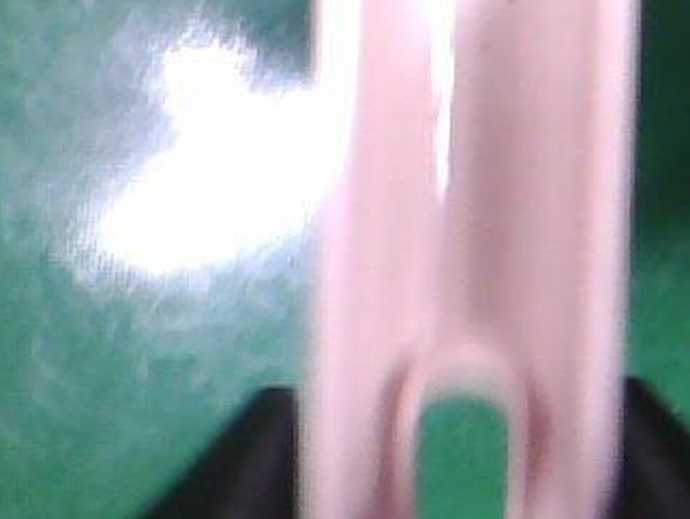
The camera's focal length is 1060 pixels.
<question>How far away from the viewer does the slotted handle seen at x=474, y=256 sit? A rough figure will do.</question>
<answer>about 5 inches</answer>
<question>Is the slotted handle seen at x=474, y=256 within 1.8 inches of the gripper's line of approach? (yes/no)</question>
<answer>yes</answer>
